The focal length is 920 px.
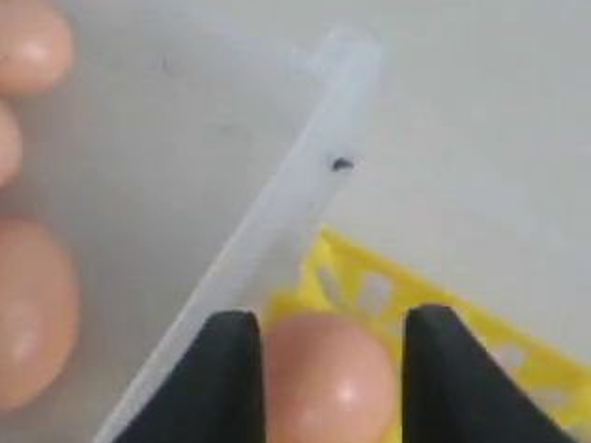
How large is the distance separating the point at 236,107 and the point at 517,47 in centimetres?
12.1

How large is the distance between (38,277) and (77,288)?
0.018 m

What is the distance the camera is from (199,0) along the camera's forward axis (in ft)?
1.214

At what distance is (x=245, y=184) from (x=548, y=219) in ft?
0.374

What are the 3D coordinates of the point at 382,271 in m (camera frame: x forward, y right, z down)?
(0.297, 0.028, 0.016)

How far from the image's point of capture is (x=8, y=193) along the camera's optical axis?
0.326 meters

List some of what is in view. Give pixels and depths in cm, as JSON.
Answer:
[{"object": "placed egg", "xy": [326, 385], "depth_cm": 24.3}]

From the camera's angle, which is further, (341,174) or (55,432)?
(341,174)

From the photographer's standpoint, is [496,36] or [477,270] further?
[496,36]

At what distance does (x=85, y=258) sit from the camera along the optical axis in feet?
1.050

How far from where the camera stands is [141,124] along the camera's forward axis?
34.2 centimetres

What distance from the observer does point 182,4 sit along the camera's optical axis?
368mm

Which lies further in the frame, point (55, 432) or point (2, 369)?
point (55, 432)

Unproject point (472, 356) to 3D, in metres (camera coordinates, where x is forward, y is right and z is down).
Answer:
(0.102, 0.019, 0.015)

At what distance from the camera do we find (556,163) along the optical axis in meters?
0.356

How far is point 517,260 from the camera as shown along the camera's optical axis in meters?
0.338

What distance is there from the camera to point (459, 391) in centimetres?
9.5

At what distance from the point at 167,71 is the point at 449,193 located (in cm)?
11.7
